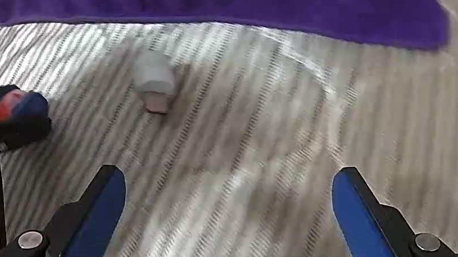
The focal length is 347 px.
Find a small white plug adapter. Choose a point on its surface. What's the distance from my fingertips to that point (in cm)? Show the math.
Where the fingertips would meet: at (232, 176), depth ≈ 12.9 cm
Small white plug adapter: at (154, 80), depth ≈ 18.4 cm
Forward = object depth − fingertip depth = 18.4 − 12.9 = 5.5 cm
Right of the fingertips ≈ -4.1 cm
Down from the fingertips ≈ -3.7 cm
Total distance = √(forward² + right² + down²) = √(5.5² + (-4.1)² + (-3.7)²) = 7.8 cm
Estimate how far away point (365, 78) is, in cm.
18.2
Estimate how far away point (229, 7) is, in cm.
20.6
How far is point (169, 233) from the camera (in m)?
0.158
